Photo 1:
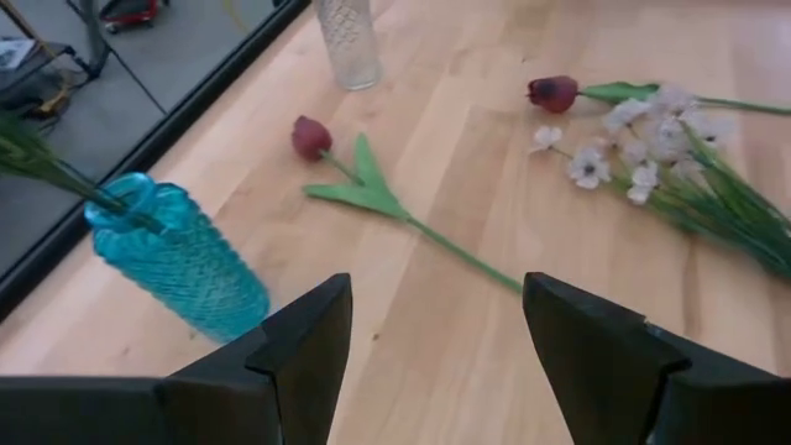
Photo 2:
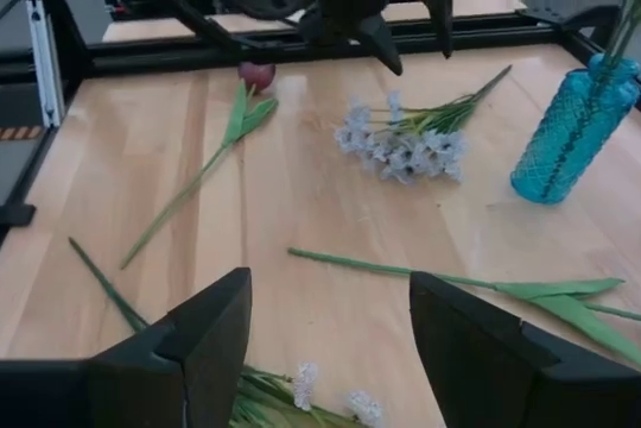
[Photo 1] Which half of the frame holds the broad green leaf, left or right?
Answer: right
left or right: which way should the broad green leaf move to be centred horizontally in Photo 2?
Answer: left
